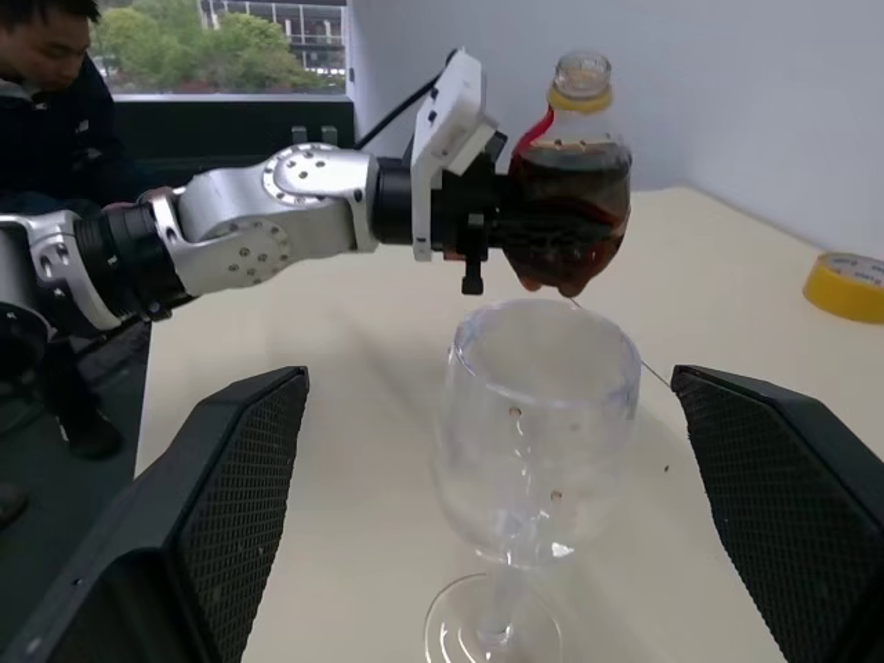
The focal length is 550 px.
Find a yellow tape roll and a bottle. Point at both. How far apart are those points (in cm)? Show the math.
Yellow tape roll: at (846, 282), depth ≈ 52.5 cm
Bottle: at (572, 162), depth ≈ 28.5 cm
Offset across the image ≈ 33.0 cm
Depth offset = 52.5 - 28.5 = 24.0 cm
Straight-line distance = √(offset across the image² + depth offset²) = √(33.0² + 24.0²) = 40.8 cm
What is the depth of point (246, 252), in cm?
31.7
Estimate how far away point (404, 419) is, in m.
0.383
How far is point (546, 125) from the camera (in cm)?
29.5
